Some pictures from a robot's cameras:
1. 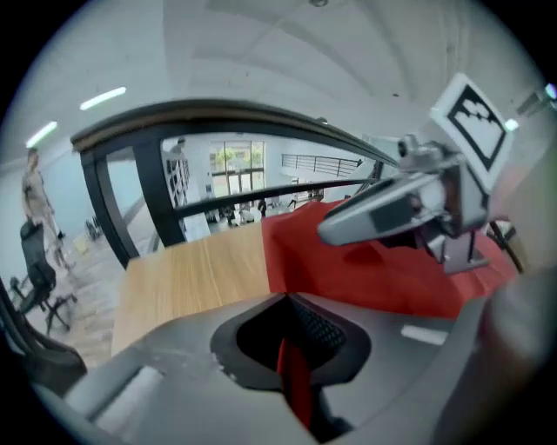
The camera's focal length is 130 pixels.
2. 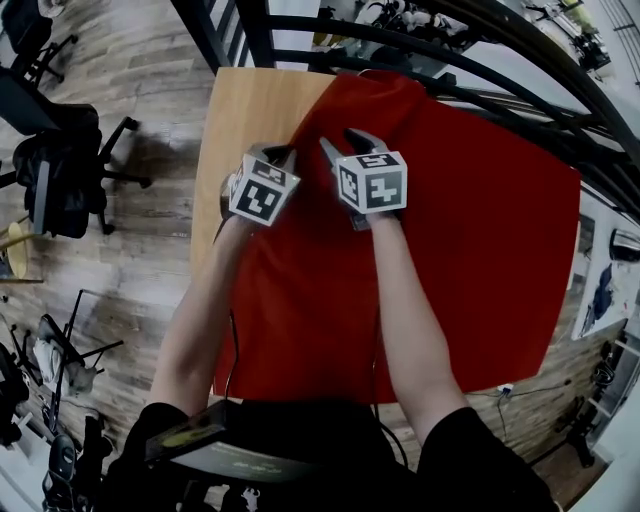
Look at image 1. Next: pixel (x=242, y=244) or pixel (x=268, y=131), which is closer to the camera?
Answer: Pixel (x=242, y=244)
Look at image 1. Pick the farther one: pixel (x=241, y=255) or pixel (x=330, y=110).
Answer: Pixel (x=330, y=110)
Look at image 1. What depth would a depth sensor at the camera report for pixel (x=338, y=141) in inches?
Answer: ~17.7 in
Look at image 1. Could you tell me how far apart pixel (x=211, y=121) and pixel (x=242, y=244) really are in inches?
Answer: ~10.4 in
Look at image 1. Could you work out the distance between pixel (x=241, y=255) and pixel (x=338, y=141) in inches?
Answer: ~21.4 in
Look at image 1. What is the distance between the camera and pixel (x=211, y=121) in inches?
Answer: ~8.2 in
